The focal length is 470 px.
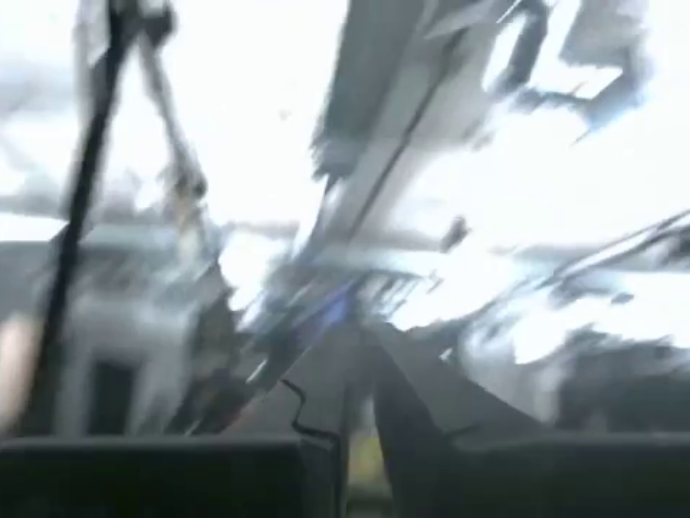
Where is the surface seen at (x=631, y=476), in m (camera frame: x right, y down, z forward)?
(0.022, 0.017, 0.037)

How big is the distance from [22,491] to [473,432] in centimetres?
4.9

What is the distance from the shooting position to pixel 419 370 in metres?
0.080

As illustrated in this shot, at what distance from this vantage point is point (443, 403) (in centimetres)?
6.8

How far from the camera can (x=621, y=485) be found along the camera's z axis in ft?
0.121

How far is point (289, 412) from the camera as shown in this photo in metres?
0.064

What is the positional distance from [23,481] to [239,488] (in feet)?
0.053

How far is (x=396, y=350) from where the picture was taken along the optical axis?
0.298 feet

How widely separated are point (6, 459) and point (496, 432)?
0.052 meters

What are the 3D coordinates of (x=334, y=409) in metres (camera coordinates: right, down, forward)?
(-0.002, 0.021, 0.066)

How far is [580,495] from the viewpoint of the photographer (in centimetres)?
3.8

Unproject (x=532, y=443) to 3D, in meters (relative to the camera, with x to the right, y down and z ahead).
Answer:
(0.019, 0.019, 0.048)

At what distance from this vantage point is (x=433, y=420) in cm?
6.8

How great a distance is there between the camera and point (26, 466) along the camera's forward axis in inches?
1.29

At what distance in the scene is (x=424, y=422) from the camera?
72 mm
